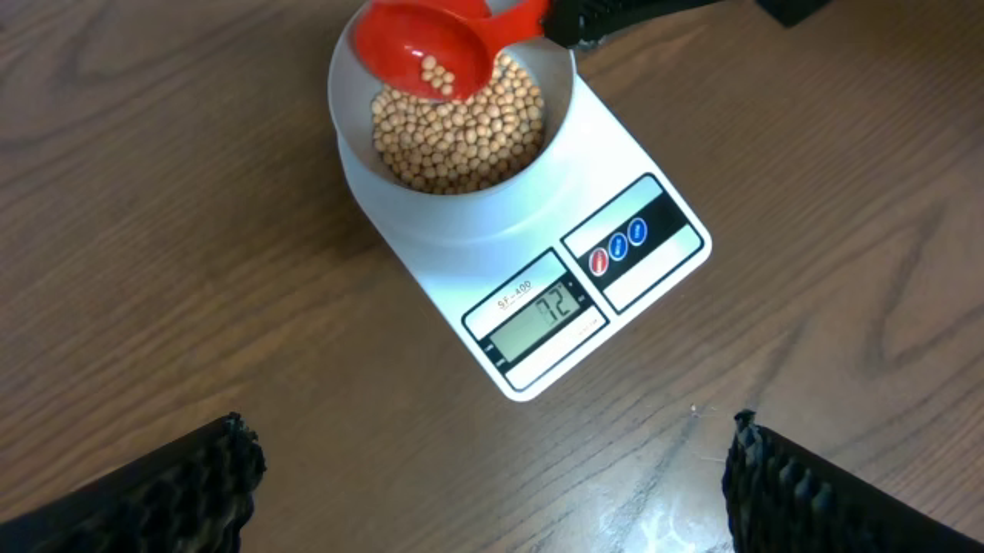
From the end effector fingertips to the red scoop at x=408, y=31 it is 8 inches.
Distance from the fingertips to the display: 8 inches.
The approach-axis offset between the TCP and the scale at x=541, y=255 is 8 inches.
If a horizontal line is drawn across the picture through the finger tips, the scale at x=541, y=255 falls above it.
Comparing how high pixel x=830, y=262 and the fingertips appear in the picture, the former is higher.
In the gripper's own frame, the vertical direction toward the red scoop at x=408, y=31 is up.
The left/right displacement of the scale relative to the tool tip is 1 inch to the right.
